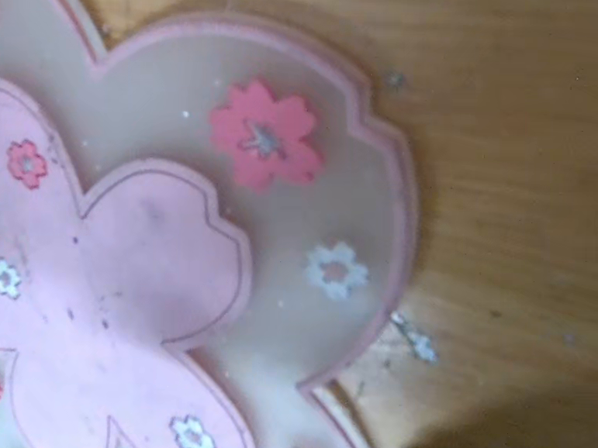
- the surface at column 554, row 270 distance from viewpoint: 8.2 cm
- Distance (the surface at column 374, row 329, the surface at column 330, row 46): 4.4 cm
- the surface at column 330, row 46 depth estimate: 7.9 cm
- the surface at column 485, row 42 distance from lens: 7.4 cm
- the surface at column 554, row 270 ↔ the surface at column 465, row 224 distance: 1.2 cm
